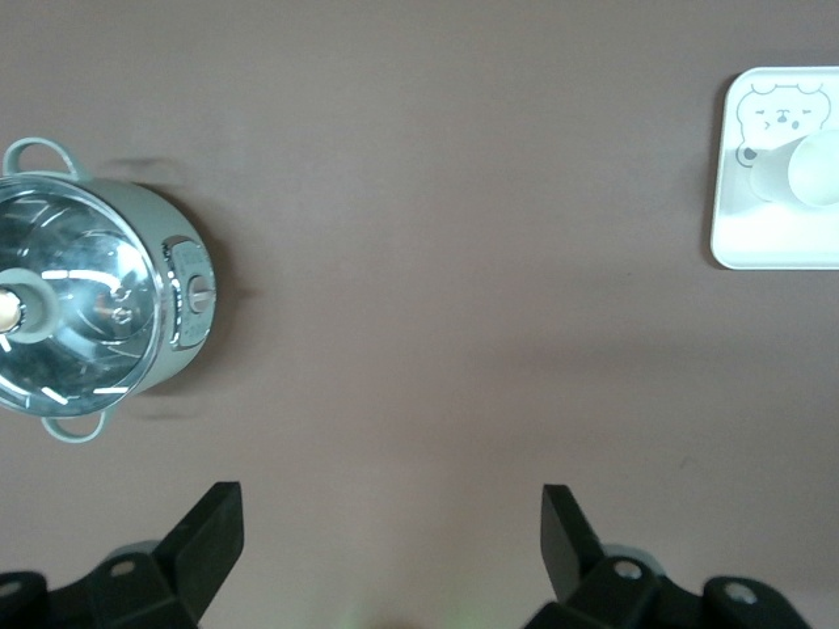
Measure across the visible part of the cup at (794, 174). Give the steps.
True size ≈ 6.3 cm
Endpoints: (794, 140), (794, 203)
Size in the image = 203 - 140 = 63 px
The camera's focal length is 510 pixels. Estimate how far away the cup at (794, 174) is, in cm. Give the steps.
Depth = focal length * true size / size in the image = 510 * 6.3 / 63 = 51.0 cm
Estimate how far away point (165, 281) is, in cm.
49.7
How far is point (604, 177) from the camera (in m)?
0.587
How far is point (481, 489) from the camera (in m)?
0.663
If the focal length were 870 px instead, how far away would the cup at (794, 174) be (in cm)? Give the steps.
Depth = focal length * true size / size in the image = 870 * 6.3 / 63 = 87.0 cm
